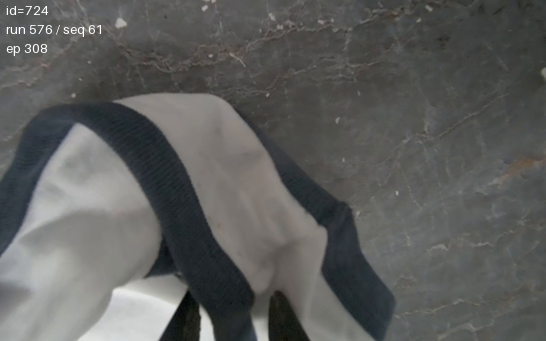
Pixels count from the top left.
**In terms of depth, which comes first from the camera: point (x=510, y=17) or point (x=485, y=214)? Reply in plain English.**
That's point (x=510, y=17).

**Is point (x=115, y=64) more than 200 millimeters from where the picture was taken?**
nope

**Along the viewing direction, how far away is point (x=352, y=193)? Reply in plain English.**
I'd estimate 144 millimeters.

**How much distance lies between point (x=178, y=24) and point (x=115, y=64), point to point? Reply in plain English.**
Close to 30 millimeters.

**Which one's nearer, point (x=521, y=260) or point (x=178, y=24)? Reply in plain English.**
Point (x=178, y=24), by the look of it.

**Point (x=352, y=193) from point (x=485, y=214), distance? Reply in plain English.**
They're about 92 millimeters apart.

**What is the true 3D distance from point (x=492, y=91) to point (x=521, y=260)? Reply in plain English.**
About 111 millimeters, straight-line.

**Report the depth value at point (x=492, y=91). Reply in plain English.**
The camera is 156 millimeters from point (x=492, y=91).

